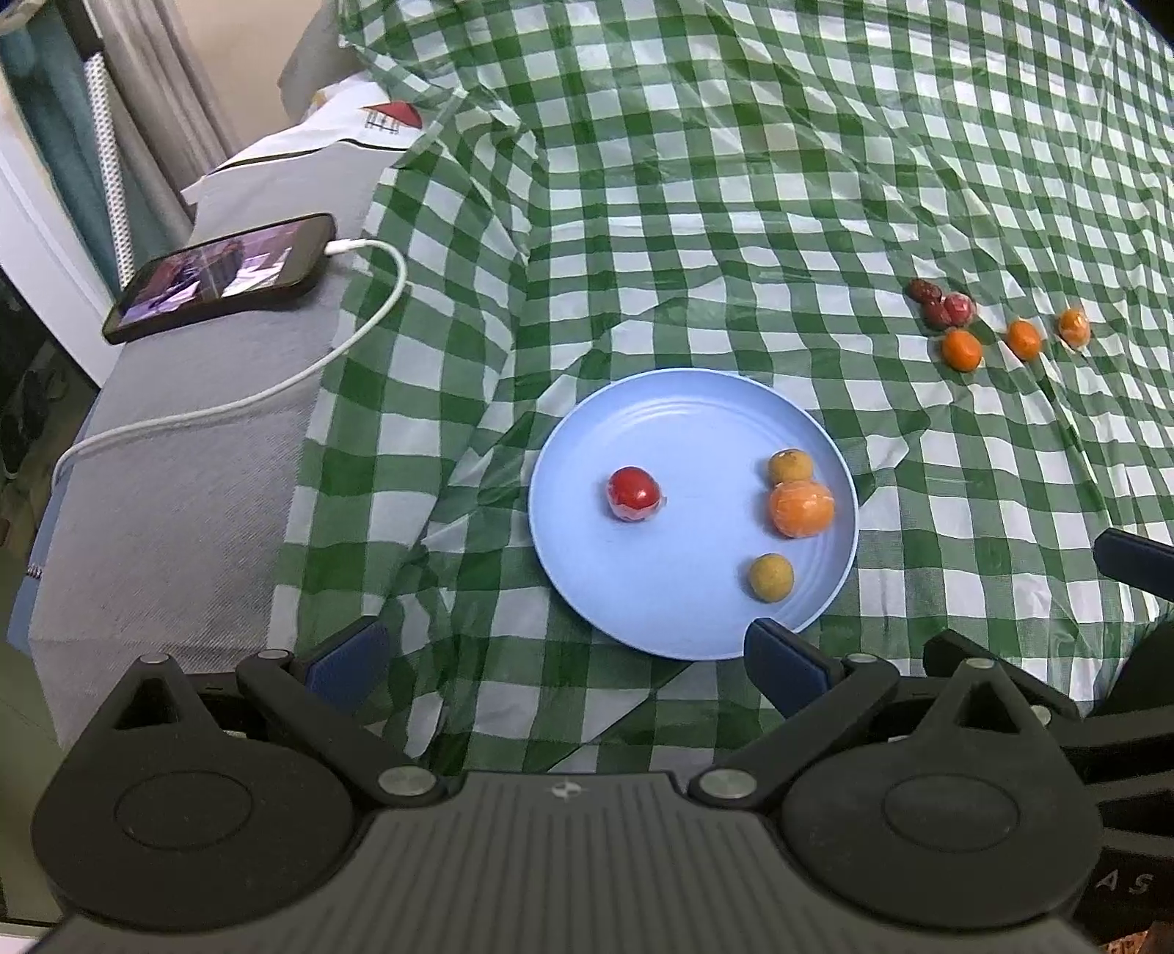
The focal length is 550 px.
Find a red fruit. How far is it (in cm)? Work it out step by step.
Pixel: (633, 494)
Opposite edges: (621, 469), (645, 518)
Span in the image = √((645 − 621)² + (518 − 469)²) = 55 px
True span ≈ 3.2 cm
Depth = focal length × true span ÷ span in the image = 550 × 3.2 ÷ 55 = 32.0 cm
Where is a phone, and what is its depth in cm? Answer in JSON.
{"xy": [266, 266], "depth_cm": 25.5}
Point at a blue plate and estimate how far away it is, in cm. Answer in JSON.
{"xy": [662, 584], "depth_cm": 30.8}
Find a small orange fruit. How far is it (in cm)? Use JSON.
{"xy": [800, 508], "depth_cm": 29.9}
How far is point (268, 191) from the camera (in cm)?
32.2
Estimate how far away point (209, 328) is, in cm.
24.3
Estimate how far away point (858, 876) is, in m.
0.039
